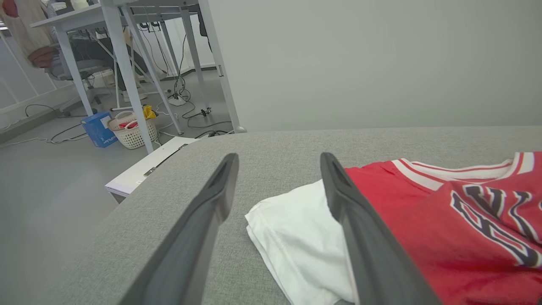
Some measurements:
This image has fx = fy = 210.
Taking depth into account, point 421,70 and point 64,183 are 65.7 in apart.
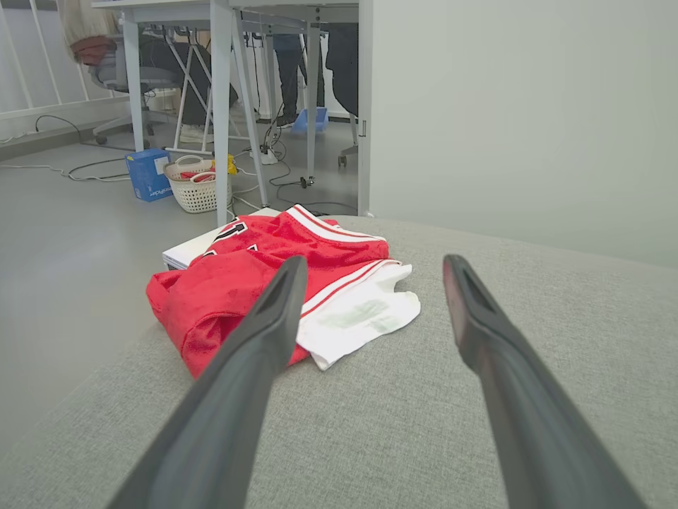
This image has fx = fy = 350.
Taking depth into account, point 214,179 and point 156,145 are 45.7 in apart.
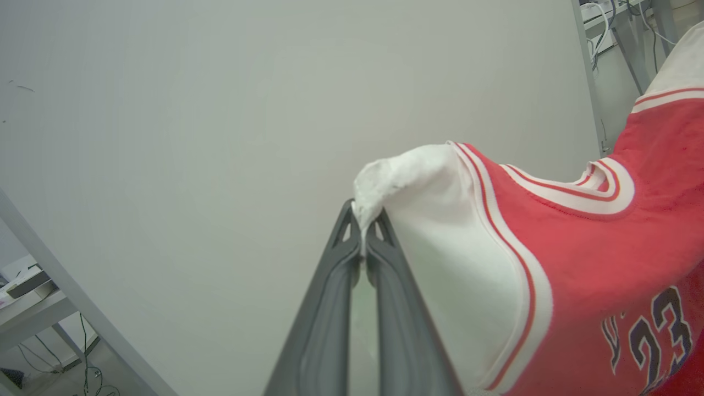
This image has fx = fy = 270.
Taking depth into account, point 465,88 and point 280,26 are 14.5 in apart.
